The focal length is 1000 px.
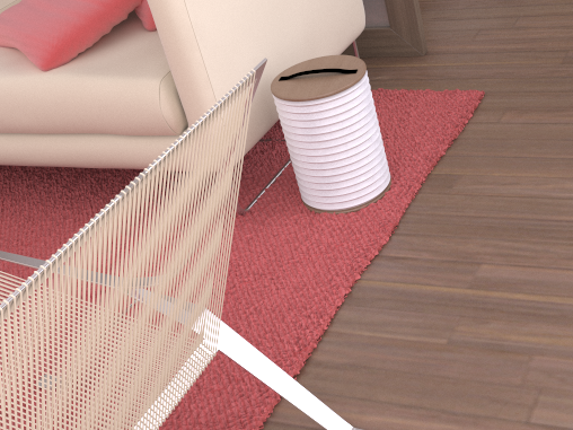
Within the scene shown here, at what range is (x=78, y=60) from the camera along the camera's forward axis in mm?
2640

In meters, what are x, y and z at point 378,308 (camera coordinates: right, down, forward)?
(0.20, 0.20, 2.15)

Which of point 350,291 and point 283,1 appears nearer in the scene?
point 350,291

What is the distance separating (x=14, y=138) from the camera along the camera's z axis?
9.16ft

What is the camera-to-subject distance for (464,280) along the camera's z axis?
215 centimetres

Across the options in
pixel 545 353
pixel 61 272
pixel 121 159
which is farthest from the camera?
pixel 121 159

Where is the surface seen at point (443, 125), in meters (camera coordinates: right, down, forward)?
(0.44, -0.25, 2.77)

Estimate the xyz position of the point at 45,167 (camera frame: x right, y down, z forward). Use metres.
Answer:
(-0.75, -0.15, 3.18)

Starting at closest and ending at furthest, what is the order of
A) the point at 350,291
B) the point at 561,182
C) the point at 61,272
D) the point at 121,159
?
the point at 61,272 < the point at 350,291 < the point at 561,182 < the point at 121,159

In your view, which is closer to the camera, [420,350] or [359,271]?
[420,350]

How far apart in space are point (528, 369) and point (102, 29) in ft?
4.73

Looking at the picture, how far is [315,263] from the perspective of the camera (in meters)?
2.33

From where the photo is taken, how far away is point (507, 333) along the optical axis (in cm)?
196

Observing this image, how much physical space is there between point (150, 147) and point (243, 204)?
289 mm

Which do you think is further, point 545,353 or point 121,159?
point 121,159

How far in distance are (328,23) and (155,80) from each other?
65 cm

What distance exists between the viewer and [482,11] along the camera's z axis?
3456mm

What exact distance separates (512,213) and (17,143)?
1.35 metres

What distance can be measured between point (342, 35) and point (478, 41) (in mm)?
559

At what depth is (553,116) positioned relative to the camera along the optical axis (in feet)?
8.81

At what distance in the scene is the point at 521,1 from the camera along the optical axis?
11.3ft

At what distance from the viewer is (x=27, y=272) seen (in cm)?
264

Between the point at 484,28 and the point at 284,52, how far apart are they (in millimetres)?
955
